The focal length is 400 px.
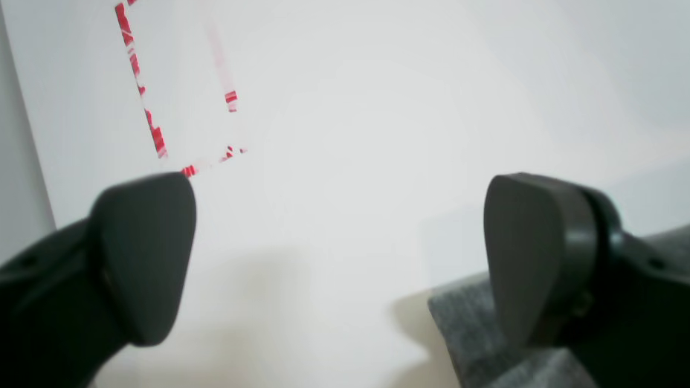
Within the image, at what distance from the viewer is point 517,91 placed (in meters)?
0.21

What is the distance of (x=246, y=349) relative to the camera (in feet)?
0.92

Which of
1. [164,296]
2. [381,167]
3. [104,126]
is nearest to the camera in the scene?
[164,296]

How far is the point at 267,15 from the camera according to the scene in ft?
0.91

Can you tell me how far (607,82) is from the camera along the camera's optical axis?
0.19 m

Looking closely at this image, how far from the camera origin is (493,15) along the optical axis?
8.38 inches

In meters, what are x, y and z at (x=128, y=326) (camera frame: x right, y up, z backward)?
(-0.042, -0.026, -0.077)

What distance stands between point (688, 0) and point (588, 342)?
18.5 cm

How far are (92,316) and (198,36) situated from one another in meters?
0.28

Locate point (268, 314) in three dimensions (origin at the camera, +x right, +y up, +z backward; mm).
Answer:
(-53, -82, -272)

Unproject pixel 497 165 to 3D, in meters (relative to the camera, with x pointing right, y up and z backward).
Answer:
(0.078, 0.014, -0.208)

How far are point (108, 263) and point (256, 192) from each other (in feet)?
0.68

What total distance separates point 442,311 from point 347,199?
0.280ft

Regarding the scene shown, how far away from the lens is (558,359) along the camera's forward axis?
183 mm

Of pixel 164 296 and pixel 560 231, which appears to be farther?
pixel 164 296

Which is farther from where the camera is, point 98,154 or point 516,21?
point 98,154

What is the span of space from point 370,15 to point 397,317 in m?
0.18

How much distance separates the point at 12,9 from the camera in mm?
420

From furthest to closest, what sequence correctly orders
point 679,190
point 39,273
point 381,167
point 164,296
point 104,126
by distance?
1. point 104,126
2. point 381,167
3. point 679,190
4. point 164,296
5. point 39,273

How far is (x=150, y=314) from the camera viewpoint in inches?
3.24

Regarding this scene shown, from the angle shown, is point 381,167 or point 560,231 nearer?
point 560,231

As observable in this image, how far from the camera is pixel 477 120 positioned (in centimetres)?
21.4

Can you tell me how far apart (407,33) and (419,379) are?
196 mm
